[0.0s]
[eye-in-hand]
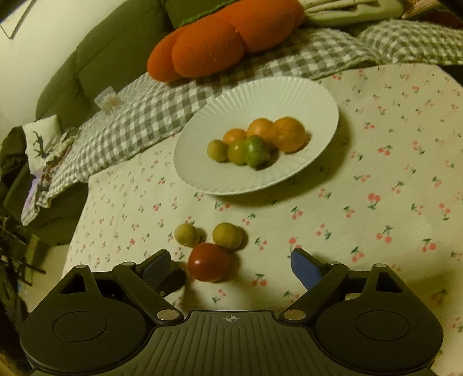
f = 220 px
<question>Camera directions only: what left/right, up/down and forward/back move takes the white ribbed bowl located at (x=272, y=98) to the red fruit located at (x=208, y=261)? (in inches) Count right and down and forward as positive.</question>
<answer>[-3.1, 7.9, -4.0]</answer>
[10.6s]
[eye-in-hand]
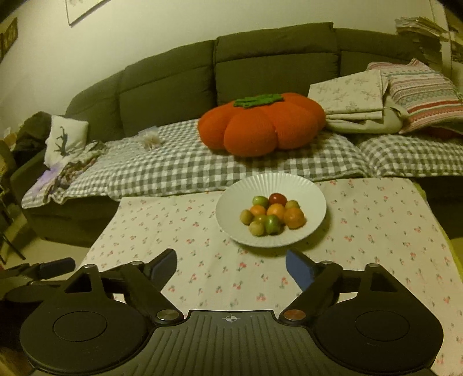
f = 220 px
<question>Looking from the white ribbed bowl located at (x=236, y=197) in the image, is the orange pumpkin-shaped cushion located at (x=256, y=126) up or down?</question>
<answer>up</answer>
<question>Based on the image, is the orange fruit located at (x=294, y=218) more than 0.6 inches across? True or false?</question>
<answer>True</answer>
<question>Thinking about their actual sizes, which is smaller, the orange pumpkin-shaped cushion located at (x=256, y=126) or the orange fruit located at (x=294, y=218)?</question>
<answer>orange fruit</answer>
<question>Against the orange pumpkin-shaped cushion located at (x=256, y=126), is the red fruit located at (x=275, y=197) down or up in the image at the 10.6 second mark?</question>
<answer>down</answer>
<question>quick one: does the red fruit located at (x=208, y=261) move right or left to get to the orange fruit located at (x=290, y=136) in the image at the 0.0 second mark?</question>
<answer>right</answer>
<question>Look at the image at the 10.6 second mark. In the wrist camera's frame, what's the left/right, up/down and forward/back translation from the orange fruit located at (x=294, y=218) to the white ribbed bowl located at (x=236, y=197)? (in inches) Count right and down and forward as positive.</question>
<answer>[-3.8, -1.5, 4.1]</answer>
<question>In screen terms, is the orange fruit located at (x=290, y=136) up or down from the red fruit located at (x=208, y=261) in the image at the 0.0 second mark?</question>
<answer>up</answer>
